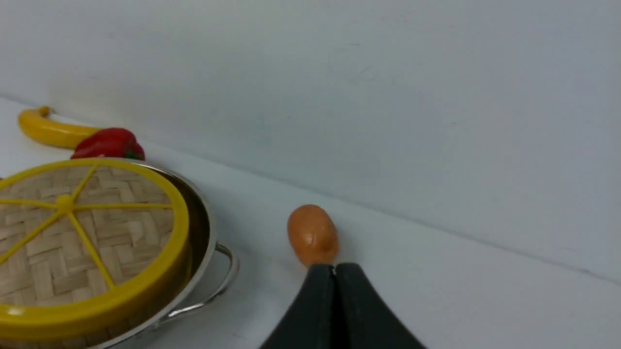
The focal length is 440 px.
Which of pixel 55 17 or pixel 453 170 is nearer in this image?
pixel 453 170

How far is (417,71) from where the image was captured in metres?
0.516

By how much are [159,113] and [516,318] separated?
590mm

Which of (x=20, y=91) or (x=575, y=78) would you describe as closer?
(x=575, y=78)

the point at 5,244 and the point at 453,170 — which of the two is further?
the point at 453,170

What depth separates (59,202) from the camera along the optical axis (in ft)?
1.410

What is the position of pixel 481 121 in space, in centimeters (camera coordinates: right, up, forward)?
(19.1, 7.2, 52.4)

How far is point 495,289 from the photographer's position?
21.88 inches

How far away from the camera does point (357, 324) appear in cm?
8.4

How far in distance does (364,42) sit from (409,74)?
0.065 meters

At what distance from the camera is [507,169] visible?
54.8cm

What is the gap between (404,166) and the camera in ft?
1.965

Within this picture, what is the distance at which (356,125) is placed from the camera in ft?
1.928

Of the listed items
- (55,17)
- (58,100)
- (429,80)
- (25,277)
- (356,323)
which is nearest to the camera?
(356,323)

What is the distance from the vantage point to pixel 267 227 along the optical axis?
0.603 metres

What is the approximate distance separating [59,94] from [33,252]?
1.560ft

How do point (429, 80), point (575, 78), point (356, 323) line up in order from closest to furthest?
point (356, 323), point (575, 78), point (429, 80)

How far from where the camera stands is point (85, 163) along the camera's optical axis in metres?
0.512

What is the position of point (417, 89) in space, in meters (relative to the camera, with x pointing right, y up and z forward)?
(0.117, 0.112, 0.529)

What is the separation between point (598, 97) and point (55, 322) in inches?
21.95

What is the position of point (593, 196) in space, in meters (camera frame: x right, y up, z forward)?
(0.325, -0.016, 0.528)

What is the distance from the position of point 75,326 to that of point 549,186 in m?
0.527

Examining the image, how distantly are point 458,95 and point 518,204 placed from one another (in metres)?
0.171
